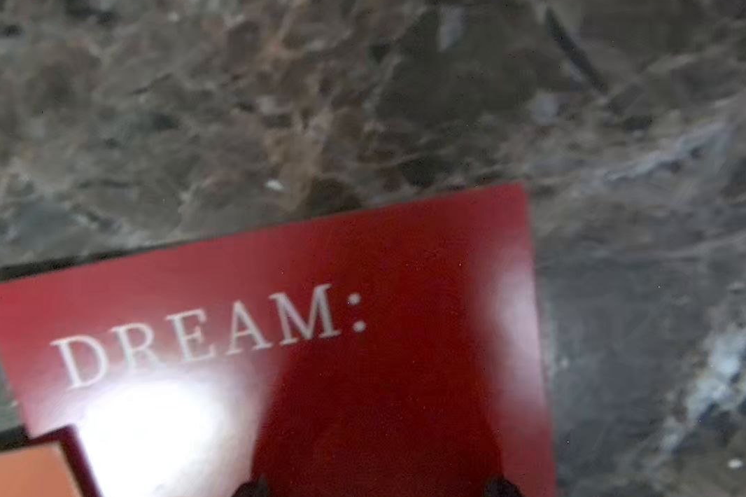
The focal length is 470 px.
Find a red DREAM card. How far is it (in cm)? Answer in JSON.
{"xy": [320, 356], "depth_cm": 8.9}
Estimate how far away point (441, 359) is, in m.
0.089
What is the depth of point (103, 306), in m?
0.087
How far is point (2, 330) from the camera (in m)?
0.088
